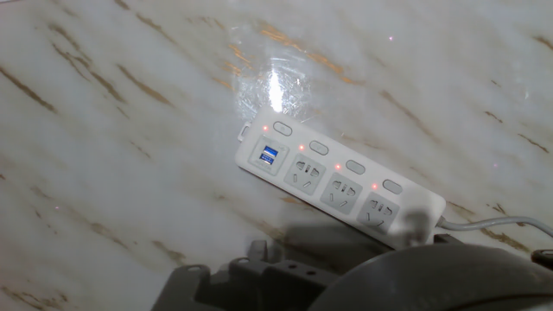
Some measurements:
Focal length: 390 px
(1) How long is the power strip @ (287, 154), measured along its longest visible side in centimeters? No need to be exact.
Solution: 23 cm, roughly.
(2) What does the power strip @ (287, 154) measure across in centimeters? No need to be exact.
Solution: The power strip @ (287, 154): about 7 cm.
(3) Camera-to-power strip @ (287, 154) range in centimeters? No need to be exact.
Solution: The camera is 40 cm from the power strip @ (287, 154).
